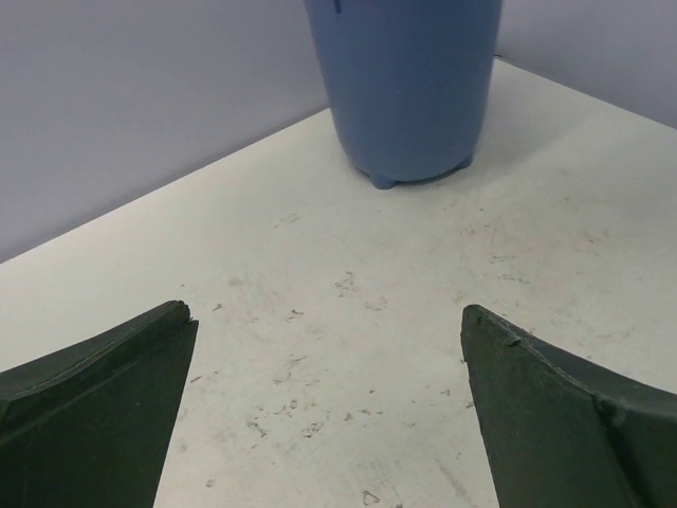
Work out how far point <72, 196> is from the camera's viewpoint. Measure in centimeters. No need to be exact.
66 cm.

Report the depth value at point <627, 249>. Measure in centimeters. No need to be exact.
51 cm.

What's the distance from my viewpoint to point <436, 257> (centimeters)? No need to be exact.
54 cm.

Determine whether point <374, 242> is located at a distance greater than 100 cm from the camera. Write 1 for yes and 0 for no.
0

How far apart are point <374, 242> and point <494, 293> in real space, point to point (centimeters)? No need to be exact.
16 cm.

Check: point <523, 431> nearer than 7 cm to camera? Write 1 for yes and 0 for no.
0

